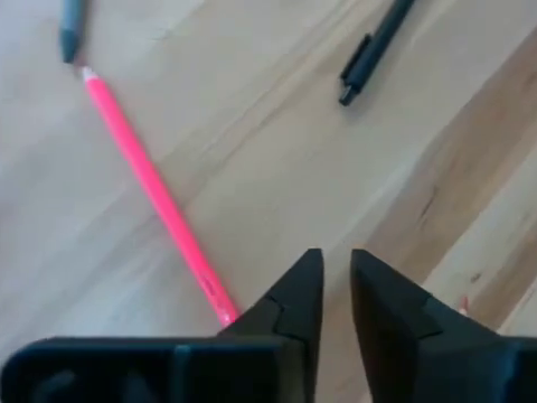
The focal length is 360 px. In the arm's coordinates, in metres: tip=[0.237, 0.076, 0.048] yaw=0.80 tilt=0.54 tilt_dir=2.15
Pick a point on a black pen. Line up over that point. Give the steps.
Black pen: pixel (374, 50)
Spot straight below the gripper: (314, 268)
Offset right in the image ≈ 0.032 m
Offset up in the image ≈ 0.112 m
Image right, in the arm's axes = (cos(yaw), sin(yaw)) = (cos(0.80), sin(0.80)) = (0.697, 0.717)
Image up, in the arm's axes = (-sin(yaw), cos(yaw)) = (-0.717, 0.697)
Move = offset right × image right + offset up × image up = 0.032 × (0.697, 0.717) + 0.112 × (-0.717, 0.697) = (-0.058, 0.101) m
Goal = tip + move = (0.237, 0.076) + (-0.058, 0.101) = (0.179, 0.177) m
Length of the move = √((-0.058)² + 0.101²) = 0.116 m
Lined up already (within 0.02 m)? 0.116 ≥ 0.02, so no
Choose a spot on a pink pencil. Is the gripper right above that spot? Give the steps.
Pink pencil: pixel (156, 185)
Spot straight below the gripper: (314, 268)
Offset right in the image ≈ -0.072 m
Offset up in the image ≈ 0.037 m
Image right, in the arm's axes = (cos(yaw), sin(yaw)) = (cos(0.80), sin(0.80)) = (0.697, 0.717)
Image up, in the arm's axes = (-sin(yaw), cos(yaw)) = (-0.717, 0.697)
Move = offset right × image right + offset up × image up = -0.072 × (0.697, 0.717) + 0.037 × (-0.717, 0.697) = (-0.077, -0.026) m
Goal = tip + move = (0.237, 0.076) + (-0.077, -0.026) = (0.160, 0.050) m
Length of the move = √((-0.077)² + (-0.026)²) = 0.081 m
Lined up (within 0.02 m)? 0.081 ≥ 0.02, so no
